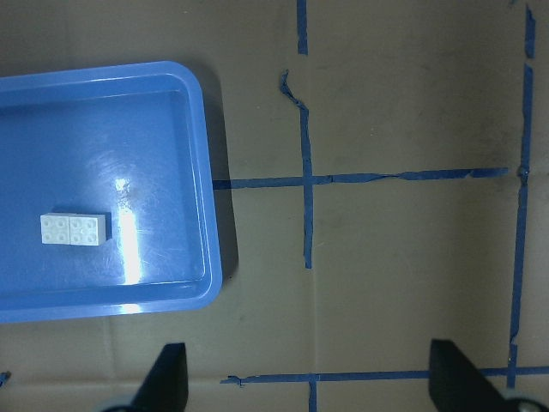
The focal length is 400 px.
How far is the spot at (x=58, y=291) from where the picture was taken?
[a] 233 millimeters
[b] 970 millimeters
[c] 475 millimeters
c
How far is the spot at (x=420, y=114) from where the picture was taken?
[a] 106 millimeters
[b] 213 millimeters
[c] 428 millimeters
c
How far is the spot at (x=488, y=124) from where the picture was taken?
[a] 4115 millimeters
[b] 428 millimeters
[c] 1935 millimeters
[d] 910 millimeters
b
How far is the spot at (x=100, y=103) from where the picture was taken?
[a] 97 millimeters
[b] 206 millimeters
[c] 436 millimeters
[d] 46 millimeters
c
How far is the spot at (x=241, y=22) from where the picture was taken?
[a] 250 millimeters
[b] 701 millimeters
[c] 418 millimeters
c
